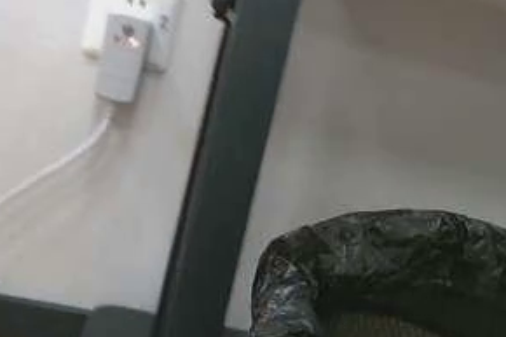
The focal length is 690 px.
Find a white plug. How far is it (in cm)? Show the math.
Location: (124, 48)
Edges: (115, 99), (131, 15)
Size in pixels = √((131 - 115)² + (99 - 15)²) = 86 px
Real size ≈ 8.3 cm
Distance = focal length × real size / size in pixels = 690 × 8.3 / 86 = 66.6 cm
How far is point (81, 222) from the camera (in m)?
0.770
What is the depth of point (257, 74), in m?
0.456
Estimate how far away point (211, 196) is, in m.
0.464
